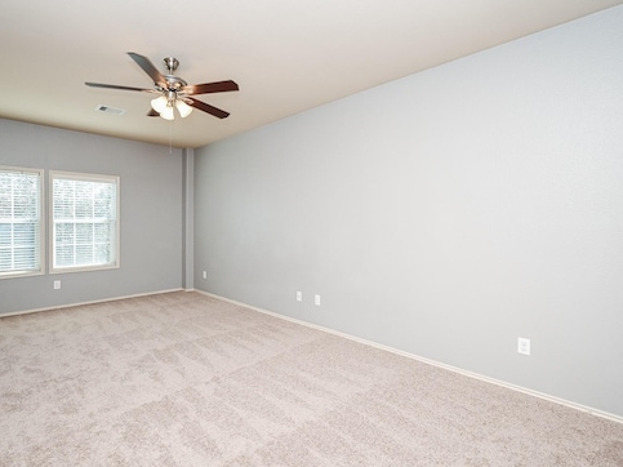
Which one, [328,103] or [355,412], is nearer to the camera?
[355,412]

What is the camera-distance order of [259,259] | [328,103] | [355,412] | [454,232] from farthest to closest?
1. [259,259]
2. [328,103]
3. [454,232]
4. [355,412]

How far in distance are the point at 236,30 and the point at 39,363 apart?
339 centimetres

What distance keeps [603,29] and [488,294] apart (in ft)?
6.60

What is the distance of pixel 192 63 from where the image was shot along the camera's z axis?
2.88 meters

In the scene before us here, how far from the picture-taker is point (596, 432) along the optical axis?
2223mm

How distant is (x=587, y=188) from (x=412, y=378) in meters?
1.92

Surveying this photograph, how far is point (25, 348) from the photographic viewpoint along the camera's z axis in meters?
3.34

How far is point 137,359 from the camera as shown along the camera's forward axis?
3161 mm

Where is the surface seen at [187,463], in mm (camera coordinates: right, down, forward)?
(-675, 1241, 1812)

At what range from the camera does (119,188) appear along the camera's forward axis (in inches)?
214

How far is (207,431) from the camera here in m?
2.09

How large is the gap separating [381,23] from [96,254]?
5274mm

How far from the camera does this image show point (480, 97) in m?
2.87

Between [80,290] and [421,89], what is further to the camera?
[80,290]

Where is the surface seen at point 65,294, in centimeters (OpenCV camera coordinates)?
(-375, 92, 495)

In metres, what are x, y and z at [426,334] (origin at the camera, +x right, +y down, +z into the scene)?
(1.07, 0.95, 3.25)

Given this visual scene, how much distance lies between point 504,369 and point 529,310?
529mm

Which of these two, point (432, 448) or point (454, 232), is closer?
point (432, 448)

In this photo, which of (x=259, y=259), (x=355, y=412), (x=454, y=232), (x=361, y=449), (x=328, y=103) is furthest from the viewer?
(x=259, y=259)

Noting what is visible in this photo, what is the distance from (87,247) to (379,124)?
4795 mm

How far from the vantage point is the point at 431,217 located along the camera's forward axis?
318 cm

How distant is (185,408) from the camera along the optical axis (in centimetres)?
235
